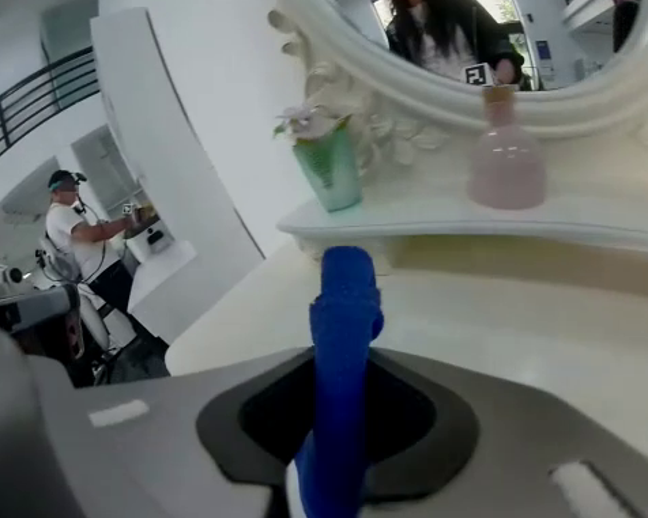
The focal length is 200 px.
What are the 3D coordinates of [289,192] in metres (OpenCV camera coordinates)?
(-0.095, -0.179, 0.536)

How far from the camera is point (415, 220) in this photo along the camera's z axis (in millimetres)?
182

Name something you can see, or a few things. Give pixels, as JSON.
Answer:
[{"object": "narrow raised shelf", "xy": [613, 222]}]

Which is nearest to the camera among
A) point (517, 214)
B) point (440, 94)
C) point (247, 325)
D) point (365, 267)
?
point (365, 267)

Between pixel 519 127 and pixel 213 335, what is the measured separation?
0.474 meters

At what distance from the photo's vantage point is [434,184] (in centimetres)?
22.5

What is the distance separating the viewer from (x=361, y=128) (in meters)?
0.244

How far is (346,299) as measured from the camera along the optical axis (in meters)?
0.090

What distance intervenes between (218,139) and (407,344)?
777mm

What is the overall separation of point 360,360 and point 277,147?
19.47 inches

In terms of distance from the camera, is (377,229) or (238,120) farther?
(238,120)

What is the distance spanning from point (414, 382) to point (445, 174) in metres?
0.245

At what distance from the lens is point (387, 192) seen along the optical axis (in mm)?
256

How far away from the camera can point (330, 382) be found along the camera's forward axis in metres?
0.082

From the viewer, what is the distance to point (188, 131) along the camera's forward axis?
0.673 metres

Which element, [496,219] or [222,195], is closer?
[496,219]

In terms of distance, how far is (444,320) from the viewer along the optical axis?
0.614 ft

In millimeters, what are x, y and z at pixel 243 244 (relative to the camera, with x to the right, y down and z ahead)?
(-384, -68, 946)
